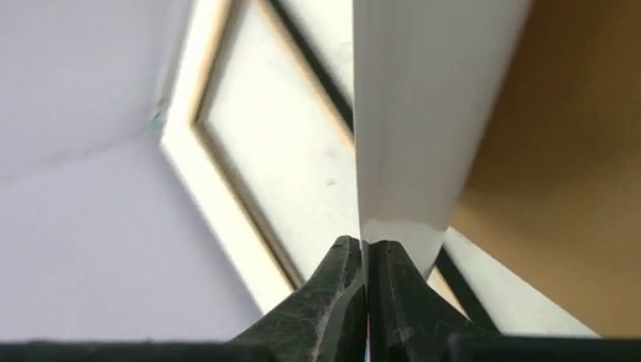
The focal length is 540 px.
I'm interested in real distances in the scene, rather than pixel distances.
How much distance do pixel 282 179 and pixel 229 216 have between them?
0.775ft

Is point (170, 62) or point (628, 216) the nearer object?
point (628, 216)

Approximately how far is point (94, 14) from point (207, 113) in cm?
18.4

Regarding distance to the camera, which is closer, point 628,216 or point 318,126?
point 628,216

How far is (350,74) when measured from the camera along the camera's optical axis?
1.571 ft

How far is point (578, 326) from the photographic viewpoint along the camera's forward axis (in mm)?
378

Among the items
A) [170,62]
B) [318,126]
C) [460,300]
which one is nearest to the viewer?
[460,300]

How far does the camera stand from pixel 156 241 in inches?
38.72

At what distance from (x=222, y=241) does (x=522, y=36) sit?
0.734 metres

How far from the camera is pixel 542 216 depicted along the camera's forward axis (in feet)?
1.191

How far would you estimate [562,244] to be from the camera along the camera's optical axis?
35.9cm

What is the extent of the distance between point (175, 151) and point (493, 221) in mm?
687

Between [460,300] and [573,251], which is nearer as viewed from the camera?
[573,251]

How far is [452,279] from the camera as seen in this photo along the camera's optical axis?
466mm

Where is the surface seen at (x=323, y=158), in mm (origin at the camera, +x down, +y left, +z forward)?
(-24, -5, 576)

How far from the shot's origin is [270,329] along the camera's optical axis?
82mm

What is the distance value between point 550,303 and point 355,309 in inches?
13.89

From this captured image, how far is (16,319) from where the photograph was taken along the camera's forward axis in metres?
0.870

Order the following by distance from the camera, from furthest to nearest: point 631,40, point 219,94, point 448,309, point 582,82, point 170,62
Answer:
point 170,62 → point 219,94 → point 582,82 → point 631,40 → point 448,309

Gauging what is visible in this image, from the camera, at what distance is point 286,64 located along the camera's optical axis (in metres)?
0.557

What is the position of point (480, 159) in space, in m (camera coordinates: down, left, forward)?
(-0.016, -0.120, 0.391)

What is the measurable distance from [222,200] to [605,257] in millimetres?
645

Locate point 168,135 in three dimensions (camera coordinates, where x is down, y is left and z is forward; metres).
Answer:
(-0.079, 0.257, 0.956)
